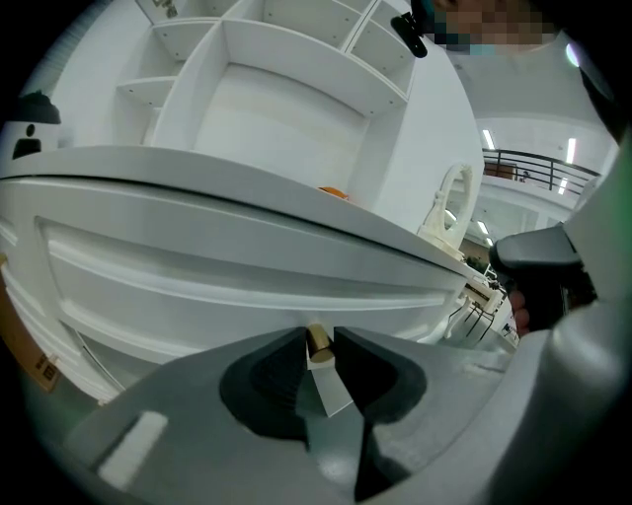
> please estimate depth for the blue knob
Blue knob not found.
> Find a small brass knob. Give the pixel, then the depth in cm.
column 318, row 341, 9.3 cm
